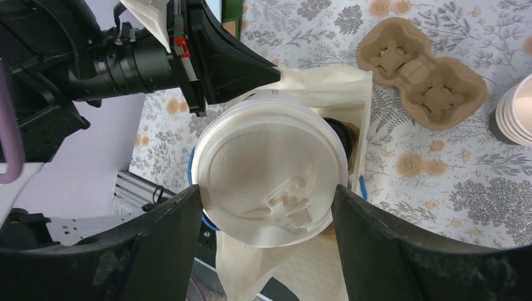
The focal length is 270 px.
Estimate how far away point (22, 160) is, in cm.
24.0
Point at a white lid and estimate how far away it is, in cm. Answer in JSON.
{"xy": [268, 172], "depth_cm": 14.2}
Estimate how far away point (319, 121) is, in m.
0.136
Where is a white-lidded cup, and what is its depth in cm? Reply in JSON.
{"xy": [510, 117], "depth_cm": 30.9}
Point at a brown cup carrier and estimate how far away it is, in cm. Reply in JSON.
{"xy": [444, 90], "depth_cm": 46.3}
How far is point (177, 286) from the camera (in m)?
0.105
